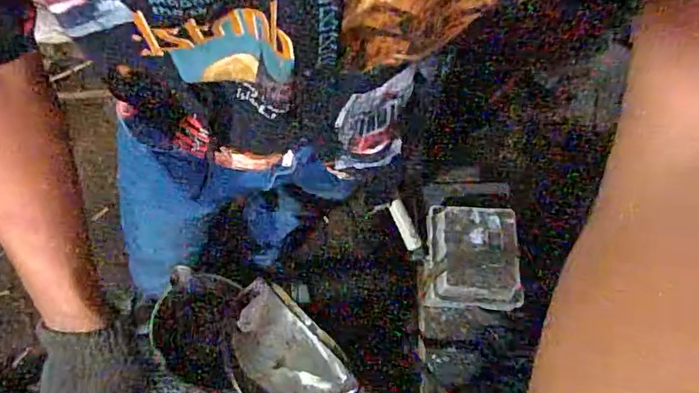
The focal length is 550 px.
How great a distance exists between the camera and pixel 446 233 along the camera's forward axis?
678mm

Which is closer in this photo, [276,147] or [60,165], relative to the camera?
[60,165]

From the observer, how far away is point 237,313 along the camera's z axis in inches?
23.18

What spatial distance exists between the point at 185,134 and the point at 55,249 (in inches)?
7.14

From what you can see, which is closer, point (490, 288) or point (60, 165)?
point (60, 165)

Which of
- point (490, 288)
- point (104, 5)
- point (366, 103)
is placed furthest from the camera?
point (490, 288)

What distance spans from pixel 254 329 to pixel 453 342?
249 mm

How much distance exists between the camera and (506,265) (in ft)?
2.182

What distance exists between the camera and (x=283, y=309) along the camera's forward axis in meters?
0.576

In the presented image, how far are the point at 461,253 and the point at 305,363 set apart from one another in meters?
0.233

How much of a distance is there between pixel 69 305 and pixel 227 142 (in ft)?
0.668

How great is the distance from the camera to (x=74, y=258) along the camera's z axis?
15.57 inches

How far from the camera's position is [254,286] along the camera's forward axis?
1.932ft

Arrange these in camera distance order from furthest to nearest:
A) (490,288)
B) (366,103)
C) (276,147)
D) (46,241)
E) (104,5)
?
(490,288)
(276,147)
(366,103)
(46,241)
(104,5)

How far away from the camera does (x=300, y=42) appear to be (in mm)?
312

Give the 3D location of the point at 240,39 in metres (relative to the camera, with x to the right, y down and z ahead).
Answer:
(-0.069, -0.099, 0.341)

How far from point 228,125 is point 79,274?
18.4 centimetres

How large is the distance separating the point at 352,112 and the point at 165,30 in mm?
188

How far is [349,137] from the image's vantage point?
0.506 m

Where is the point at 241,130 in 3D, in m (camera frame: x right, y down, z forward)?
(-0.099, -0.061, 0.494)

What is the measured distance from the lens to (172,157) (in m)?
0.559

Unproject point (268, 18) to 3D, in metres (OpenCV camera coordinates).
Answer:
(-0.046, -0.102, 0.311)

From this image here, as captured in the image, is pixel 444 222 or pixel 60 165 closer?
pixel 60 165
